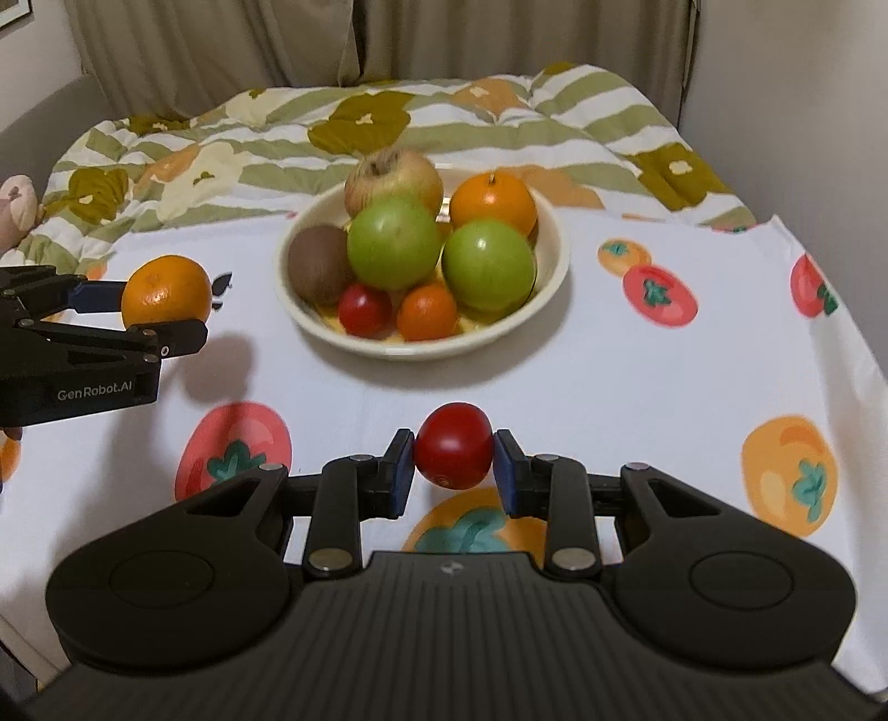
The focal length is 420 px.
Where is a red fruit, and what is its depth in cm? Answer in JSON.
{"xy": [454, 441], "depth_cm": 13.1}
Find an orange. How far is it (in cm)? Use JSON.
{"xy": [171, 289], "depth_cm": 18.2}
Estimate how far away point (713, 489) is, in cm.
18.5
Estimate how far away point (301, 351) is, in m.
0.254
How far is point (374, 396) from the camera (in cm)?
23.3
